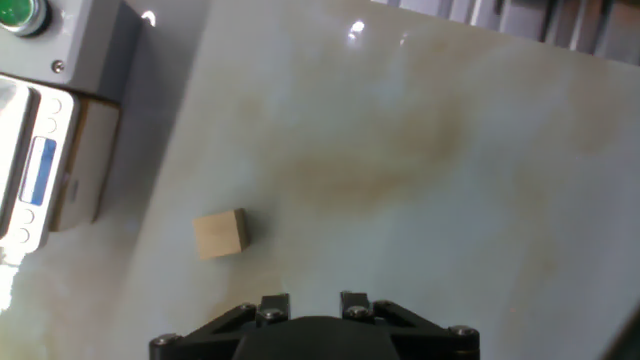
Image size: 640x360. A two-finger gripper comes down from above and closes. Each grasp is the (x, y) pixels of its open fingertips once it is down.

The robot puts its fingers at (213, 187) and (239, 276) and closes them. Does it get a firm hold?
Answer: Yes

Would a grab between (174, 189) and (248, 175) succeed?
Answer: No

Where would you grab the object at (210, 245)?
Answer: [[185, 240], [259, 224]]

